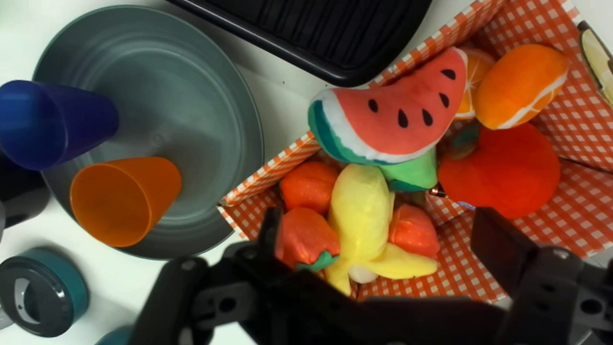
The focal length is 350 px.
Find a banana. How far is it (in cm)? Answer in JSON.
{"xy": [361, 215], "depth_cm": 27.2}
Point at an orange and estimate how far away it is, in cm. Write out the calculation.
Position in the image: (521, 86)
Opposite edges: (496, 61), (542, 109)
Size in pixels = sqrt((542 - 496)^2 + (109 - 61)^2) = 66 px
Physical size: about 4.2 cm
Depth = focal length * physical size / size in pixels = 350 * 4.2 / 66 = 22.3 cm
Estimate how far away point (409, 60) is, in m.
0.22
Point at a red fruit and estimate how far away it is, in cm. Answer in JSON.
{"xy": [502, 172], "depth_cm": 24.4}
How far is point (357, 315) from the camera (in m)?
0.08
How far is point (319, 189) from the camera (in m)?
0.30
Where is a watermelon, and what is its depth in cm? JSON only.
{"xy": [397, 102], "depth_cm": 19.8}
